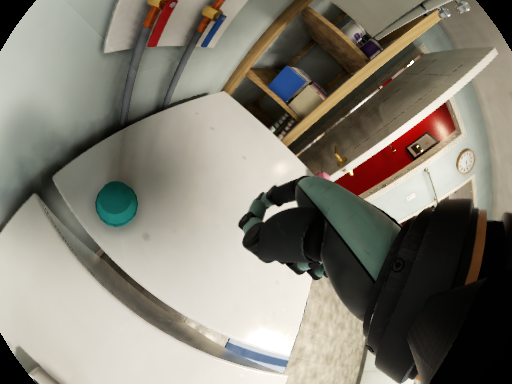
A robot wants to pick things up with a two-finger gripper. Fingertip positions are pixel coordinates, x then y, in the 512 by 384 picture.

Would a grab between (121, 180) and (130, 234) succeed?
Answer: Yes

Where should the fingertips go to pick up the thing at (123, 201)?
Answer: [[89, 213], [144, 200]]

